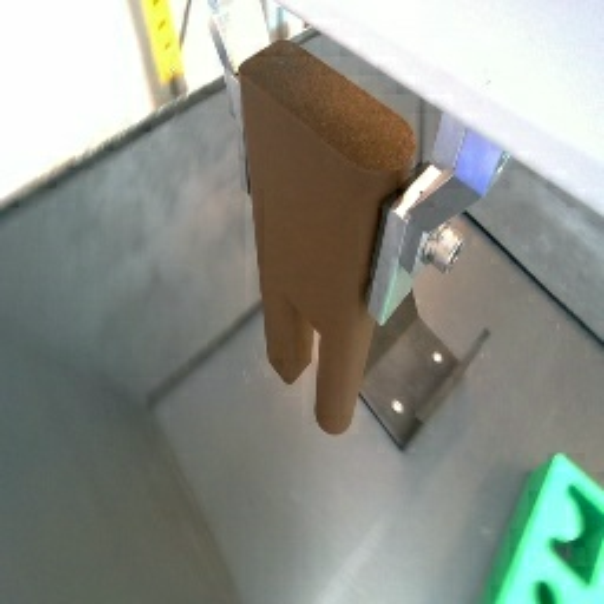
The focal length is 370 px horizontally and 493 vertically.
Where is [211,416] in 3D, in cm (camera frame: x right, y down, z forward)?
(-9.9, 9.9, 43.7)

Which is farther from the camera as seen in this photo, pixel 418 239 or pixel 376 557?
pixel 376 557

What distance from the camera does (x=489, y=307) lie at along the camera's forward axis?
0.51 meters

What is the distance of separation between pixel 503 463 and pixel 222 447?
1.052 ft

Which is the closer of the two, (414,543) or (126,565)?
(126,565)

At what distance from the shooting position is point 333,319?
0.510ft

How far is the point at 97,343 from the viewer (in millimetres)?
408

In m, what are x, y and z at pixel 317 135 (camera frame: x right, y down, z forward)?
(0.007, -0.039, 0.113)

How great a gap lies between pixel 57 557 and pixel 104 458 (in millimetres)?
83

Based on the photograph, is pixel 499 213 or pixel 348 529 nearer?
pixel 348 529

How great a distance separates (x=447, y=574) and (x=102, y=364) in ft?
1.32

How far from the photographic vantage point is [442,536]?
0.39 m

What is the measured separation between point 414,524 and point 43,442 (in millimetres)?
364

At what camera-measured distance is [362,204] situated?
11.1 centimetres

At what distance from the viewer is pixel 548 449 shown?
1.395 ft

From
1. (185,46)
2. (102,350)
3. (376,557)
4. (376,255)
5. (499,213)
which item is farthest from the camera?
(499,213)

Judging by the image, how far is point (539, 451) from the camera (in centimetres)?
42.4

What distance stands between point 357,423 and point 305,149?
35.4 cm

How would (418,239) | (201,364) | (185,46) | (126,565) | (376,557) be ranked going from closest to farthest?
(418,239) < (126,565) < (376,557) < (201,364) < (185,46)

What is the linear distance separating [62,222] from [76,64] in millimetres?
152

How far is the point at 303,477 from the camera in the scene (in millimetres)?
409

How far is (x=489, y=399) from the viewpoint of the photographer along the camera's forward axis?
1.476ft

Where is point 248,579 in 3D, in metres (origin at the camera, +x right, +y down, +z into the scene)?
(-0.046, 0.206, 0.367)
